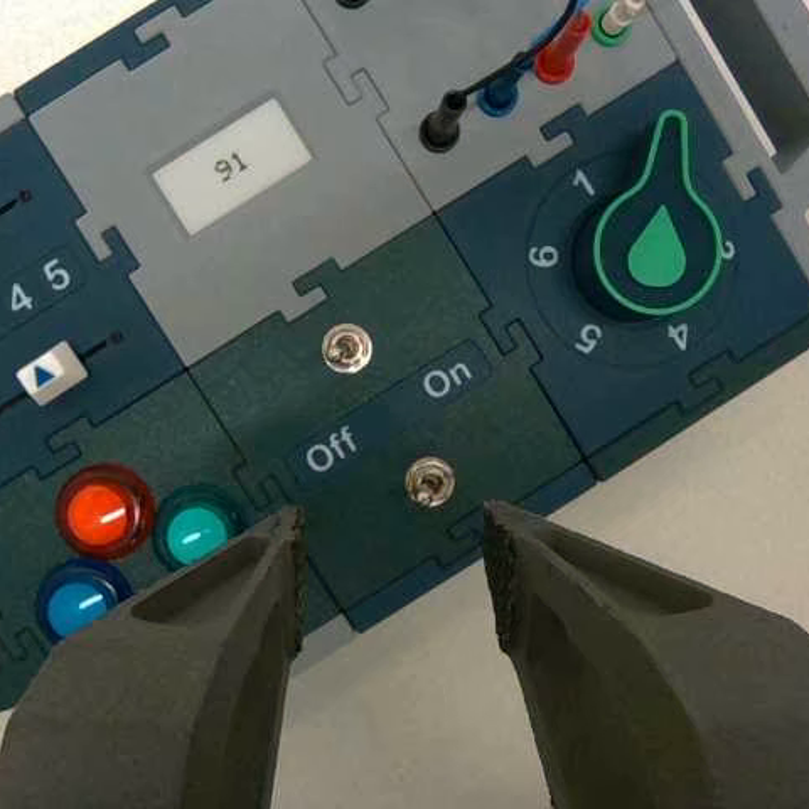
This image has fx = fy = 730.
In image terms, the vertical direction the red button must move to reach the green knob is up.
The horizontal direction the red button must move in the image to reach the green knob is right.
